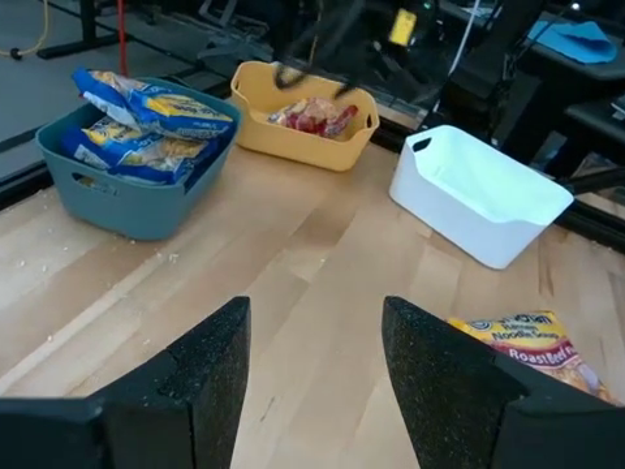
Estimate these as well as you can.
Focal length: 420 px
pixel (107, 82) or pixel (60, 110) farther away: Pixel (60, 110)
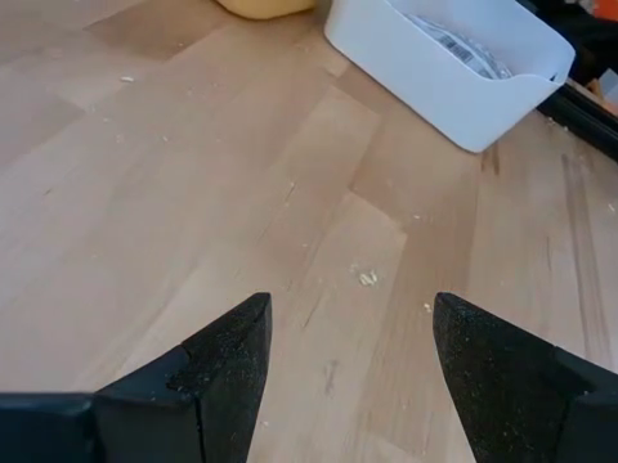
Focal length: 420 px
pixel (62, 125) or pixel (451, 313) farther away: Pixel (62, 125)
